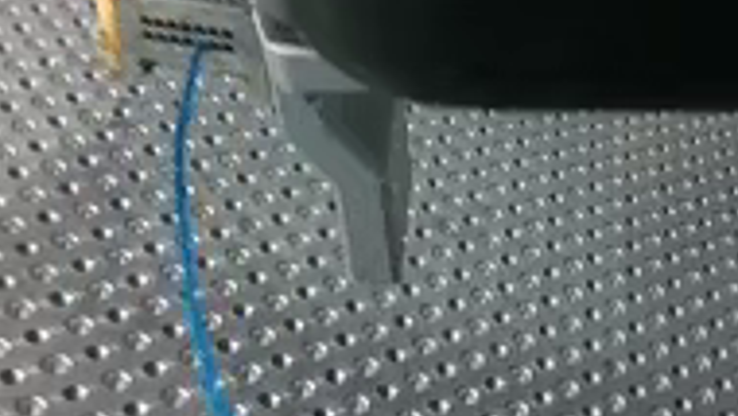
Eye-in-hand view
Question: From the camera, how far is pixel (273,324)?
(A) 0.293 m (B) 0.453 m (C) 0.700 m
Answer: (B)

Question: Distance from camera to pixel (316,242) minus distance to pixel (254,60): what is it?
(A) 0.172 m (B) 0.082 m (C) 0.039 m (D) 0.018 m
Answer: (A)

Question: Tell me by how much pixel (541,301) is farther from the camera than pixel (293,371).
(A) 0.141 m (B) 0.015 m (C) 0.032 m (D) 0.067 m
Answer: (D)

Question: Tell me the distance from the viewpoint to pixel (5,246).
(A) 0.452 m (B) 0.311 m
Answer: (A)

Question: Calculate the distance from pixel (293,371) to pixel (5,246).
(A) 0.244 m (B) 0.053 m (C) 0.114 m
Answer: (C)

